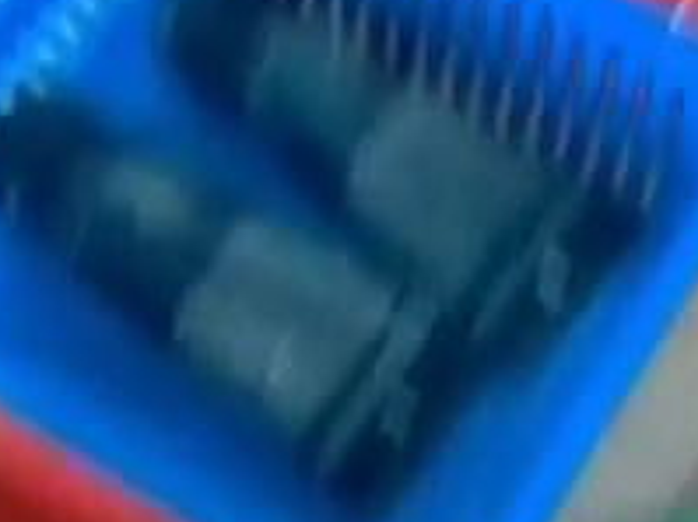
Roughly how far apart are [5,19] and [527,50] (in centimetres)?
10.4

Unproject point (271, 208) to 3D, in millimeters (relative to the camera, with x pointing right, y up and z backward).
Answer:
(-14, 10, -244)

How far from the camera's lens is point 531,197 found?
23.5 cm

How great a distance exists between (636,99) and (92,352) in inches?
4.72

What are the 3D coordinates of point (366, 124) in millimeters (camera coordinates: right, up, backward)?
(5, 28, -244)

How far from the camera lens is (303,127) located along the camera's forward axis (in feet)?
0.82

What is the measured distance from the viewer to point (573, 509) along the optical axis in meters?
0.25

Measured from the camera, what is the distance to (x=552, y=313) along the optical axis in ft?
0.77

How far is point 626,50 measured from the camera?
0.21 m

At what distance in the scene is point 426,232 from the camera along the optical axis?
0.778 feet

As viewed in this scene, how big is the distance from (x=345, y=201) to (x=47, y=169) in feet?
0.19

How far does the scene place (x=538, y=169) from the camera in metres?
0.24

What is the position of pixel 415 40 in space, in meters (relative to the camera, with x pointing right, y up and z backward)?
(0.015, 0.044, -0.238)

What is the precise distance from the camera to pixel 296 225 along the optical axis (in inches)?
9.53

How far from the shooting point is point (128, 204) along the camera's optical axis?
9.48 inches

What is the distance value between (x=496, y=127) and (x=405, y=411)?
61 millimetres
